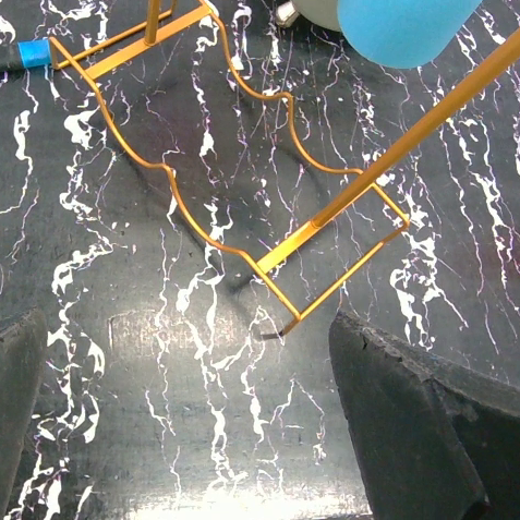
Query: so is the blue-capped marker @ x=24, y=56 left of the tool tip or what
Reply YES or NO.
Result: YES
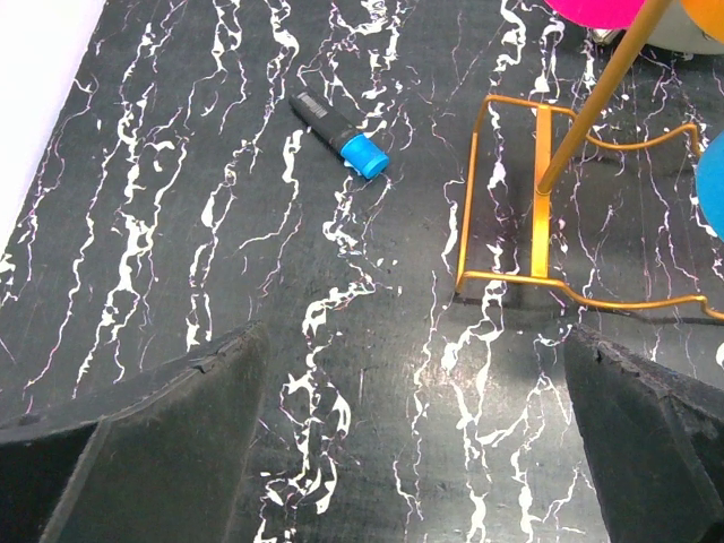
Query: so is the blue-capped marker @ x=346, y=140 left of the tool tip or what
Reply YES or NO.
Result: YES
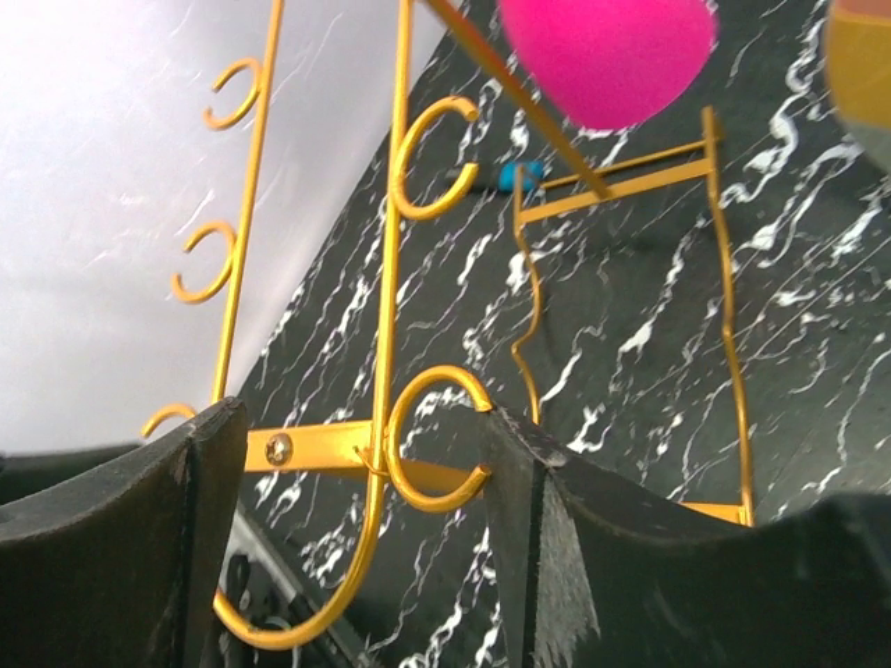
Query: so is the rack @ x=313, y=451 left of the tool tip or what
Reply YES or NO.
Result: YES
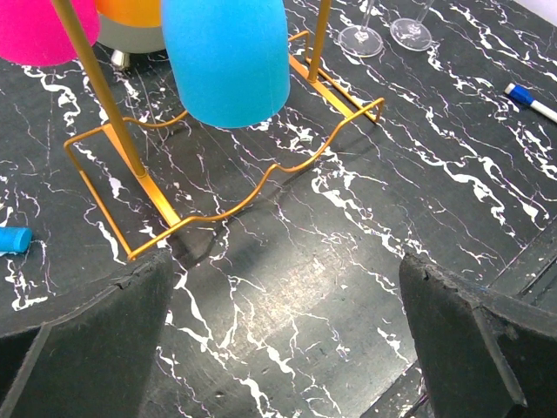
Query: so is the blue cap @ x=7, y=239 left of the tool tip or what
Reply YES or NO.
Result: YES
